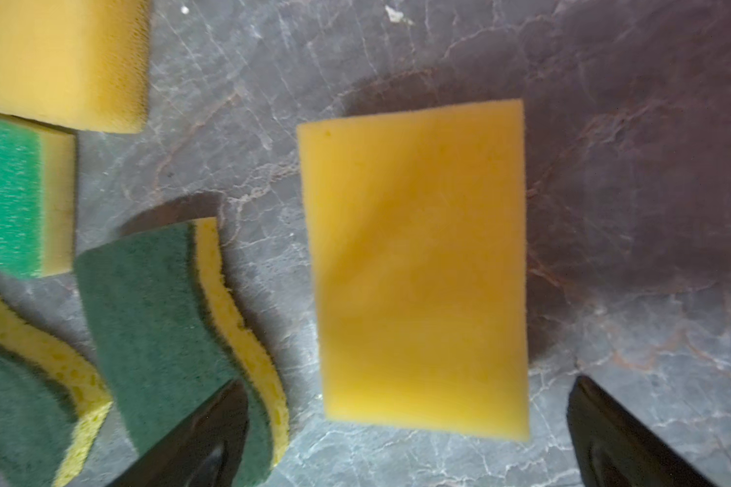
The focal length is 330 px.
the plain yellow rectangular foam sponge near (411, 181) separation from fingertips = 6.0 centimeters
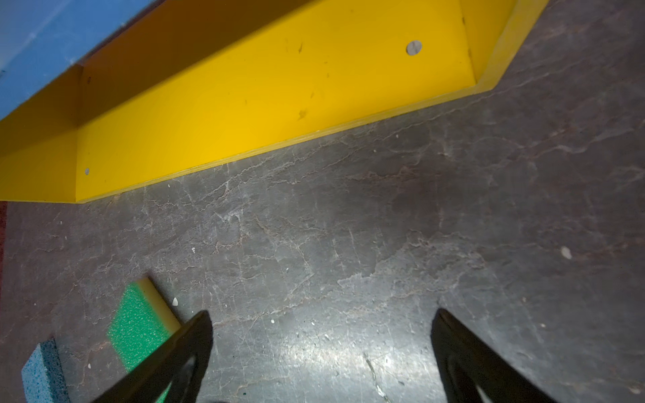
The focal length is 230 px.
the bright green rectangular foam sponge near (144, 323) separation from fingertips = 23.5 centimeters
